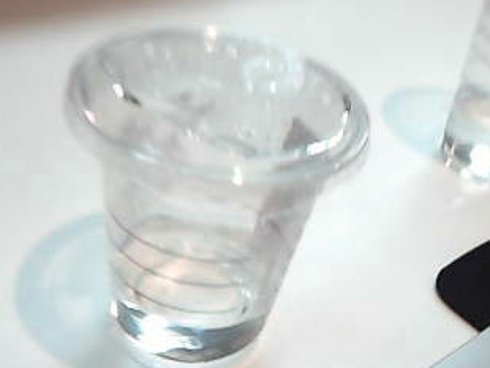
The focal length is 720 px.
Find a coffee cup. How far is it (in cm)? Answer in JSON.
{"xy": [211, 196], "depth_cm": 20.7}
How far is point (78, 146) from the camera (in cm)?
37.5
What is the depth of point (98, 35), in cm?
47.9
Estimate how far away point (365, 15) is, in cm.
60.5
